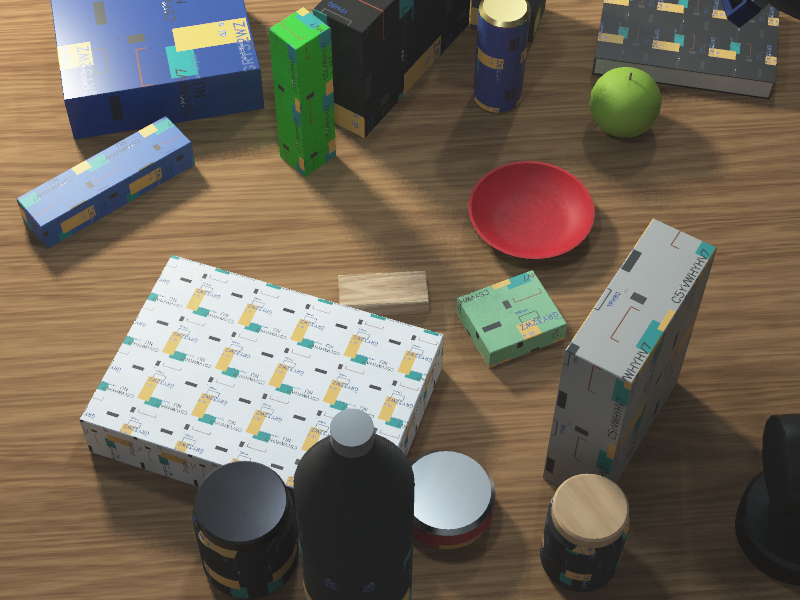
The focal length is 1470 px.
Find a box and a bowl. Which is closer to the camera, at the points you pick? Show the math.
Box: at (627, 355), depth ≈ 116.1 cm
Bowl: at (531, 209), depth ≈ 151.1 cm
Comparison: 116.1 < 151.1
Closer to the camera: box
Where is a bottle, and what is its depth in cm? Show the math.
Pixel: (355, 514)
Edges: (295, 504), (413, 504)
Span in the image = 413 - 295 = 118 px
Physical span ≈ 8.4 cm
Distance from the camera = focal length × physical span / span in the image = 1470 × 8.4 / 118 = 104.6 cm
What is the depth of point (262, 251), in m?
1.482
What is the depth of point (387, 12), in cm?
147.3
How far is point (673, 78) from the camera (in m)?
1.613
